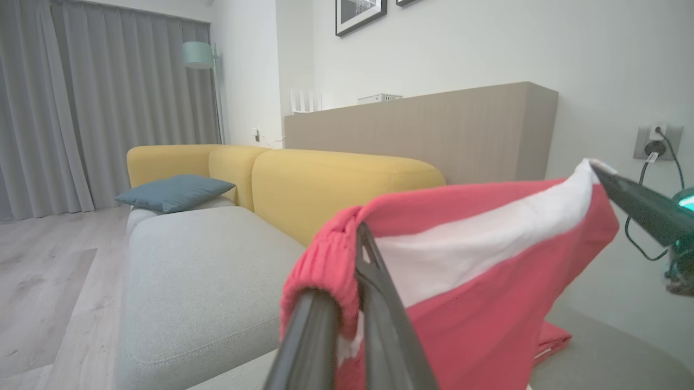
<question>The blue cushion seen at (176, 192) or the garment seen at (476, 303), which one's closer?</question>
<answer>the garment</answer>
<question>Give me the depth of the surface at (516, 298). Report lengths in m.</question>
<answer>0.138 m</answer>
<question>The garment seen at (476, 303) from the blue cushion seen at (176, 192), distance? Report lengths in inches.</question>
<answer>68.0 in</answer>
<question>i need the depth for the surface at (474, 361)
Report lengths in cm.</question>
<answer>13.5 cm</answer>
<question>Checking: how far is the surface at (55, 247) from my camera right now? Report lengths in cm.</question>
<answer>177.8 cm</answer>
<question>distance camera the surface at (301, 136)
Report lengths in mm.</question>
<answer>1686 mm</answer>
